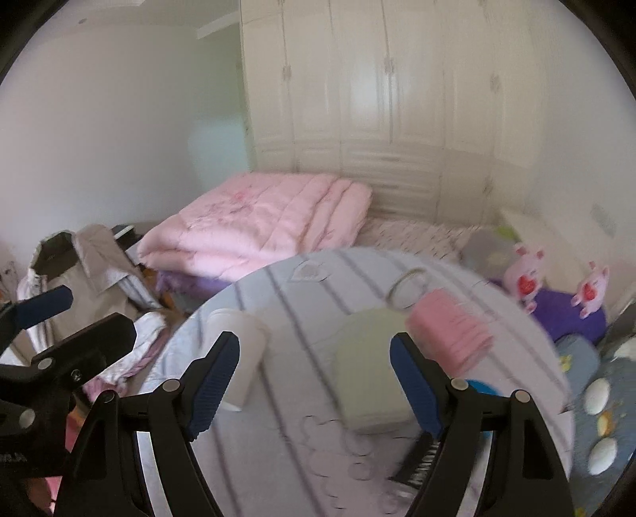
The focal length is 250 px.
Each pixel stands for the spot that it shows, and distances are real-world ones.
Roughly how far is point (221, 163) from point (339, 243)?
2525mm

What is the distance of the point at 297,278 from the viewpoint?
0.38 metres

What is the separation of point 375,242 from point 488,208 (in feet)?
3.62

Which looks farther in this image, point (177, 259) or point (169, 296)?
point (169, 296)

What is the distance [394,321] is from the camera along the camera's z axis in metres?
0.21

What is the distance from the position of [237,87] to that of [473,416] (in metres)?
3.74

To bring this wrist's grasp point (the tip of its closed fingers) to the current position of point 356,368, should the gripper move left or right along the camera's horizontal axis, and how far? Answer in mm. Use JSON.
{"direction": "right", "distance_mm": 34}

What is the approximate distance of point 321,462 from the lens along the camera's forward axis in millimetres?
168

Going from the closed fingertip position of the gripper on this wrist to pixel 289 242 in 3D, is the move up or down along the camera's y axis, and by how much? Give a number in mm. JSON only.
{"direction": "up", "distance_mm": 140}

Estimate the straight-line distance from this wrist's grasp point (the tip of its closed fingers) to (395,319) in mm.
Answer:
114

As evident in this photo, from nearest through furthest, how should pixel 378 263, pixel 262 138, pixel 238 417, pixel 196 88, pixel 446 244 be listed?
pixel 238 417
pixel 378 263
pixel 446 244
pixel 262 138
pixel 196 88

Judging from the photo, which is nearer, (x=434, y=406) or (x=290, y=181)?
(x=434, y=406)

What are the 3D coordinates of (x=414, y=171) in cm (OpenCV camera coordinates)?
(75.3, -75.4, 159.7)

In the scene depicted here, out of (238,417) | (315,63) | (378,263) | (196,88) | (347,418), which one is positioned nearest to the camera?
(347,418)

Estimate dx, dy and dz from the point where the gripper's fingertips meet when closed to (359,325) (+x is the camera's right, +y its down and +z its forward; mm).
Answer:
(40, 10, 83)

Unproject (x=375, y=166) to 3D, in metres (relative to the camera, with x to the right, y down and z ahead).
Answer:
(0.469, -0.799, 1.686)

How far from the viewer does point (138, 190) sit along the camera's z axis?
183.3 centimetres

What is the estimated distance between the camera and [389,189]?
174.8cm

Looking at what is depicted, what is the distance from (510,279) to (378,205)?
1.48 m

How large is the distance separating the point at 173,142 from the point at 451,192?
2679mm

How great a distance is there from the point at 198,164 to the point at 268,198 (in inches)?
75.26

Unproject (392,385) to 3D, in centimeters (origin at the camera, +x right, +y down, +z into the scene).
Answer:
(6.2, 8.8, 17.0)

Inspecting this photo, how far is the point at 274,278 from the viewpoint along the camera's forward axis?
38.7 cm

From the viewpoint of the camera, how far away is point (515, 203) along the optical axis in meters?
1.37

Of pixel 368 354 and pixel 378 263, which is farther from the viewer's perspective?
pixel 378 263

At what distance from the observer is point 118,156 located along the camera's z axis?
1.52 meters

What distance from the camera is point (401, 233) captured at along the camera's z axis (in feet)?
4.37
